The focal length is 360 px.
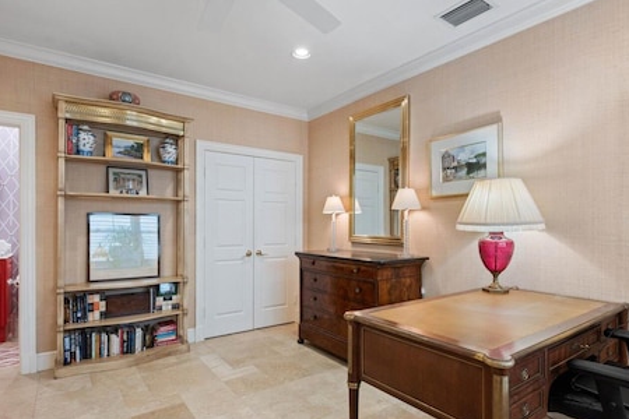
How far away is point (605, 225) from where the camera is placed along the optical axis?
2023mm

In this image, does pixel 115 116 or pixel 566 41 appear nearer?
pixel 566 41

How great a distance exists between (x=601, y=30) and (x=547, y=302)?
1.66 metres

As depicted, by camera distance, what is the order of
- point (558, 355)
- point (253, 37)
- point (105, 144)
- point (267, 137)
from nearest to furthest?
point (558, 355) → point (253, 37) → point (105, 144) → point (267, 137)

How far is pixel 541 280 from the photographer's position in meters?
2.31

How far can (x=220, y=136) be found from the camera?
4.15 m

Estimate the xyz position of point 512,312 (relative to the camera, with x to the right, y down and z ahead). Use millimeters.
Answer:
(1019, 526, 1773)

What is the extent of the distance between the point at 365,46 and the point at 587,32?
1560 mm

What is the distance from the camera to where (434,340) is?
1.37 m

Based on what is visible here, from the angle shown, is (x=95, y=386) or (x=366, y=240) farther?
(x=366, y=240)

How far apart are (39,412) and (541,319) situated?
315 centimetres

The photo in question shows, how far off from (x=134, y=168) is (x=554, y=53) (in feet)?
12.1

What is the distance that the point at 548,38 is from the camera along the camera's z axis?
230cm

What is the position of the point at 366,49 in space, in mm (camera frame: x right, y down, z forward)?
(463, -1379, 3046)

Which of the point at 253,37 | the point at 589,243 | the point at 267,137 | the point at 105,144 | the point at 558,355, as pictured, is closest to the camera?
the point at 558,355

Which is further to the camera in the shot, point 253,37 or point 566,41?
point 253,37

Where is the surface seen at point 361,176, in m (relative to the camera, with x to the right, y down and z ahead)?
(0.52, -0.36, 3.85)

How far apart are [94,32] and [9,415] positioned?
2811mm

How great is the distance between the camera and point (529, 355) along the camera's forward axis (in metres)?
1.27

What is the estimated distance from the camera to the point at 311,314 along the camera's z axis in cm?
363

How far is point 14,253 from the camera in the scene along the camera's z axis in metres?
4.38

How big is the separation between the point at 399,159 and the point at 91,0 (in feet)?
8.75

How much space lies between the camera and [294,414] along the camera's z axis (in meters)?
2.40
